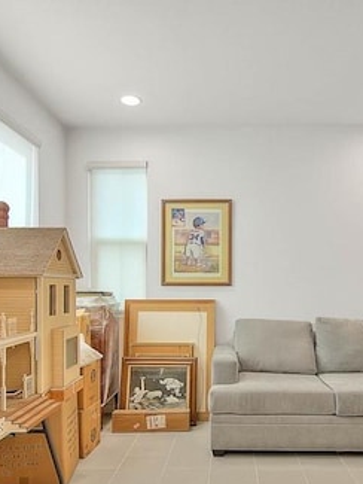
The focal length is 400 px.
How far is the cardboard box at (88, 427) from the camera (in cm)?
293.8
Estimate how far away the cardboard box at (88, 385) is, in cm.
296.9
